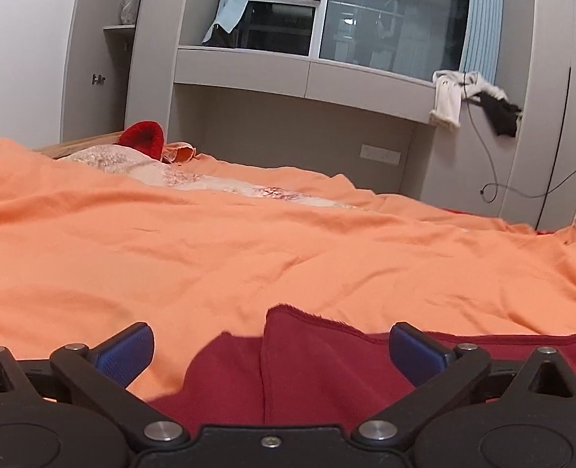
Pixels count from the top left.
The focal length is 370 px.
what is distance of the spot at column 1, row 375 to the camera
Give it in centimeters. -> 7.0 centimeters.
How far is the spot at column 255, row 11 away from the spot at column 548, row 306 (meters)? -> 2.539 meters.
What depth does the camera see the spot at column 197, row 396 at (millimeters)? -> 198 millimeters.
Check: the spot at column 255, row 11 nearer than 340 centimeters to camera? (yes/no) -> Yes.
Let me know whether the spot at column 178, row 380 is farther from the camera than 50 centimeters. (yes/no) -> No.
